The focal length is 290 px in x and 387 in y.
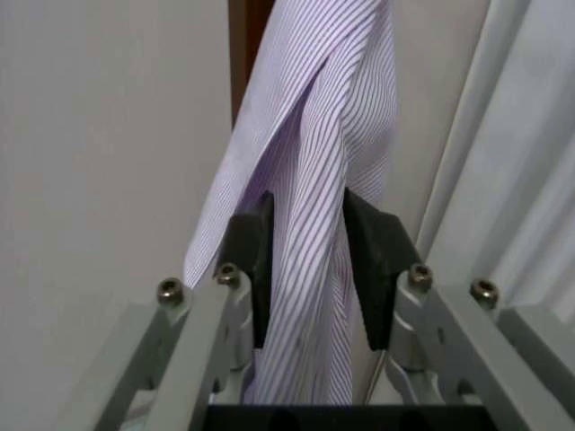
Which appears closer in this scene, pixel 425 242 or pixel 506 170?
pixel 506 170

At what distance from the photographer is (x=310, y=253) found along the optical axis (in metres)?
0.119

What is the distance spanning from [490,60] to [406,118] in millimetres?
144

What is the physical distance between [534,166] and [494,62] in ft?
0.453

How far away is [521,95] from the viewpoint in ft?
1.415

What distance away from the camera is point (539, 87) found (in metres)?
0.412

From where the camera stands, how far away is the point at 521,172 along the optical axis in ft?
1.469

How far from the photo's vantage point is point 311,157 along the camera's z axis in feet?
0.409

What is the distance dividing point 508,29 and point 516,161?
15.1 cm

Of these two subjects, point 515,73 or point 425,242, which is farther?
point 425,242

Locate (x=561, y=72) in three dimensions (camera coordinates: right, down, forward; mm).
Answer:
(373, -146, 390)

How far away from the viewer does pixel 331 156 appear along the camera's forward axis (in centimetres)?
12.3

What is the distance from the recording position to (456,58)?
48.9cm

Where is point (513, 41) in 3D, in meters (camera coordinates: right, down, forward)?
(0.345, -0.198, 0.436)

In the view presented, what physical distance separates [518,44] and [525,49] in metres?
0.011

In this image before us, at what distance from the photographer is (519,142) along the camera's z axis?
0.443 m

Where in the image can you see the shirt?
(310, 118)
